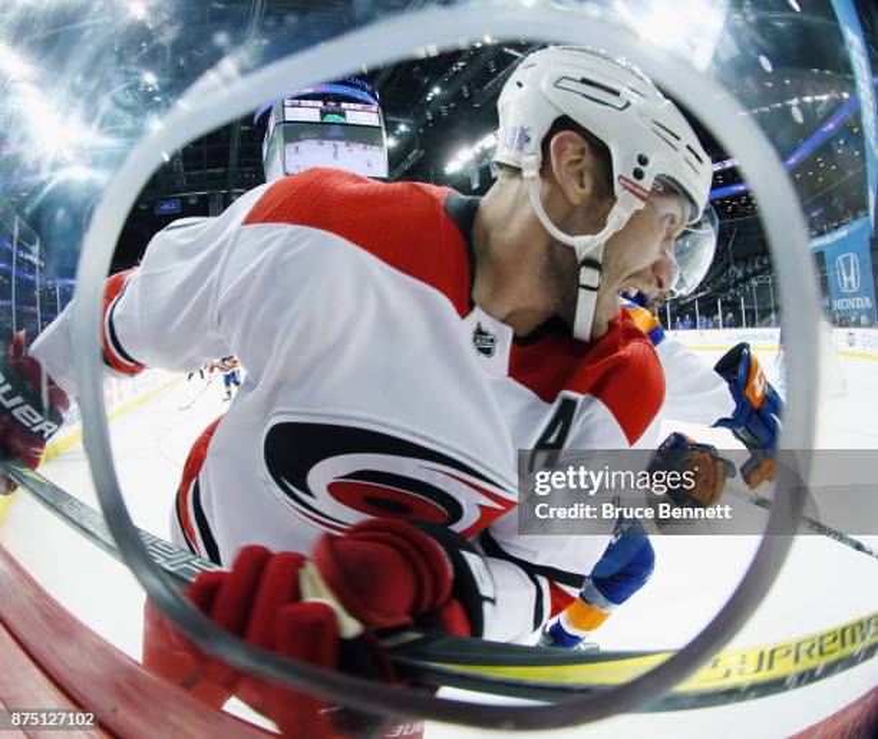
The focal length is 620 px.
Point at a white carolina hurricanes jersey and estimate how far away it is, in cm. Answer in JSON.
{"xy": [369, 376], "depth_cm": 66.2}
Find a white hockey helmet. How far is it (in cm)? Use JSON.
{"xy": [627, 141], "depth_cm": 59.3}
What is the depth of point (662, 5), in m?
0.61
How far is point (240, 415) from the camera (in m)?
0.72
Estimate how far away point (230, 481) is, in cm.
74.0
